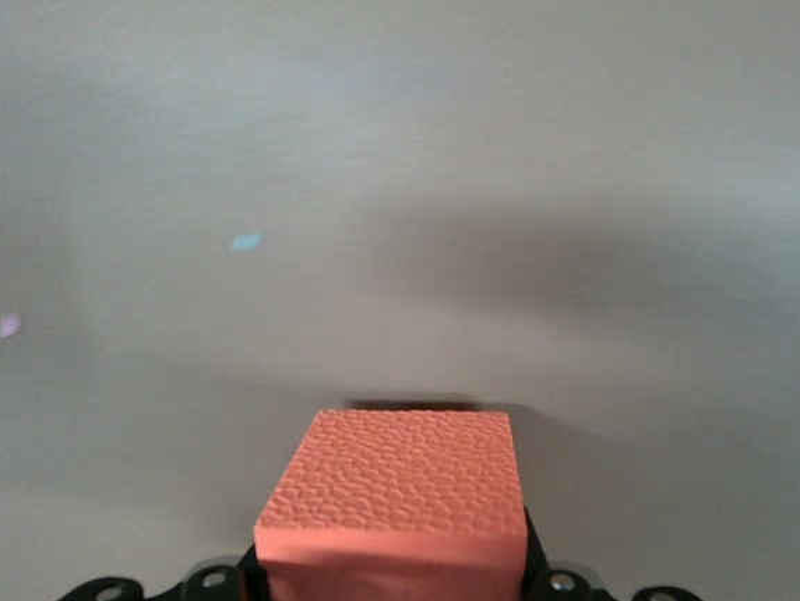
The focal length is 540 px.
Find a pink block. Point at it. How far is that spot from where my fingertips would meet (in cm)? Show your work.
Where the fingertips would meet: pixel (404, 546), depth ≈ 16.4 cm
Pink block: pixel (393, 530), depth ≈ 11.2 cm
Forward = object depth - fingertip depth = 11.2 - 16.4 = -5.2 cm
Right of the fingertips ≈ 0.1 cm
Down from the fingertips ≈ -2.3 cm
Distance = sqrt(forward^2 + right^2 + down^2) = sqrt((-5.2)^2 + 0.1^2 + (-2.3)^2) = 5.7 cm
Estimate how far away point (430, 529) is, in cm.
11.2
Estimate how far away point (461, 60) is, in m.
0.154
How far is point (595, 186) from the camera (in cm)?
16.1
